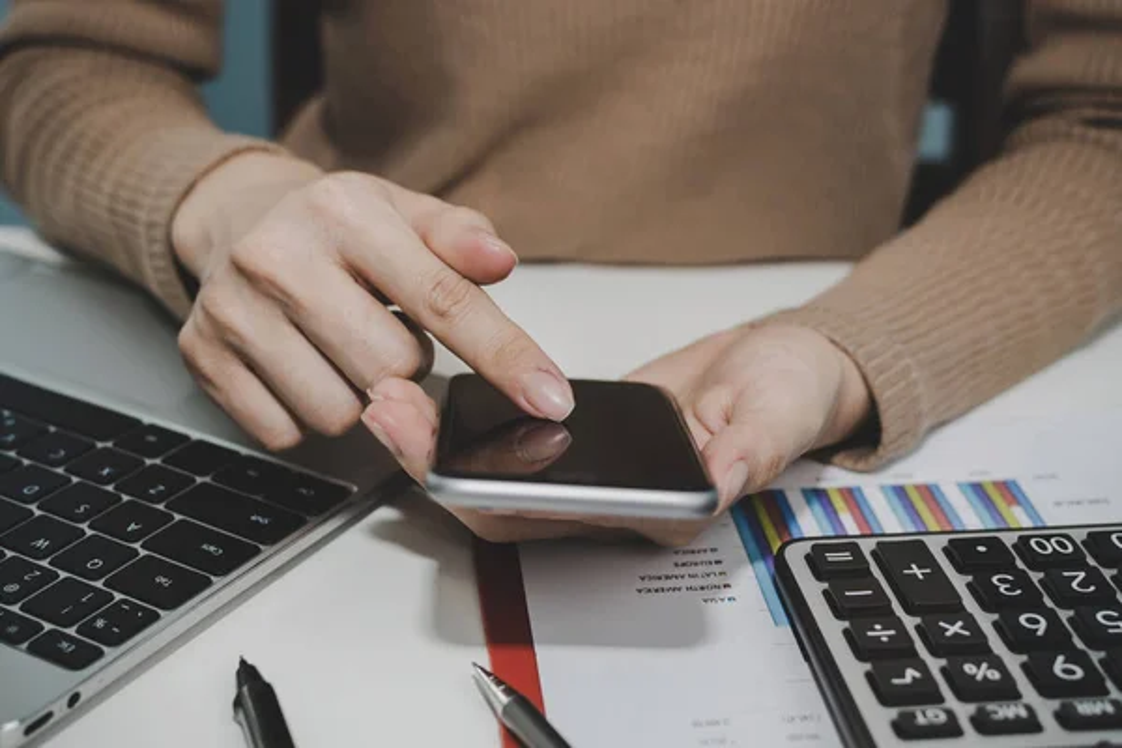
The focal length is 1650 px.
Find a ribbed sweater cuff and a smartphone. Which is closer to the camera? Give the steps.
Ribbed sweater cuff: pixel (169, 197), depth ~ 56.7 cm
Smartphone: pixel (569, 453), depth ~ 43.4 cm
Compare the depths: 43.4 < 56.7
Closer: smartphone
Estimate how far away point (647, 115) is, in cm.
65.2
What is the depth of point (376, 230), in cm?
47.7
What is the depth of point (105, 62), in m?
0.659
